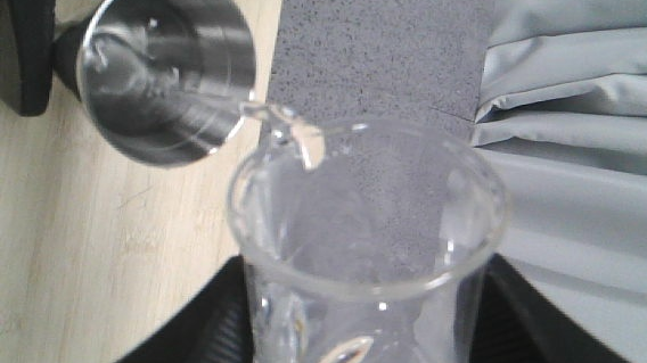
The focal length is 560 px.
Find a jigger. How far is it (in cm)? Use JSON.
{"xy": [157, 67], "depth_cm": 14.5}
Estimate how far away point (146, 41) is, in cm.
14.0
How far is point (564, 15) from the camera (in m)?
0.564
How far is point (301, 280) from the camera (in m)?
0.094
